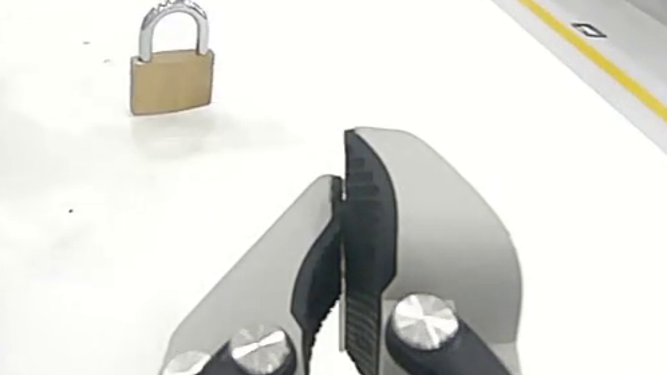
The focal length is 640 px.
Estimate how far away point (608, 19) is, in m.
2.667
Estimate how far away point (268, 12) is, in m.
0.467
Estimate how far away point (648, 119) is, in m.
2.012
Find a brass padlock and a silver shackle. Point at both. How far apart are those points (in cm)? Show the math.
Brass padlock: pixel (166, 83), depth ≈ 34.4 cm
Silver shackle: pixel (202, 19), depth ≈ 33.9 cm
Difference across the image ≈ 3.9 cm
Depth difference = 34.4 − 33.9 = 0.5 cm
Total distance = √(difference across the image² + depth difference²) = √(3.9² + 0.5²) = 3.9 cm
